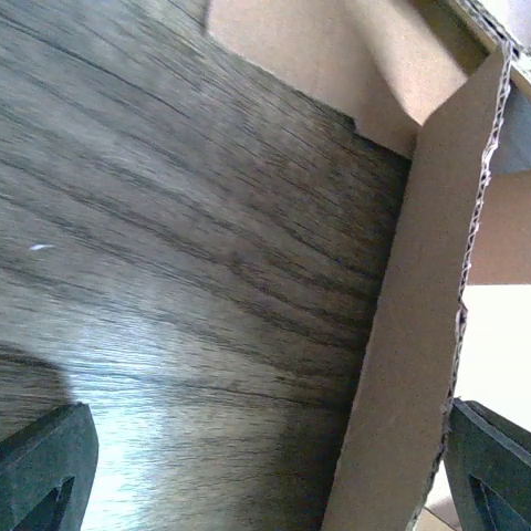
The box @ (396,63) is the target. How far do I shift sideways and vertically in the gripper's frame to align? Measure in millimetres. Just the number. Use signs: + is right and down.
46, -74

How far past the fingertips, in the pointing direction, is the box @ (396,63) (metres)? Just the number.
0.100

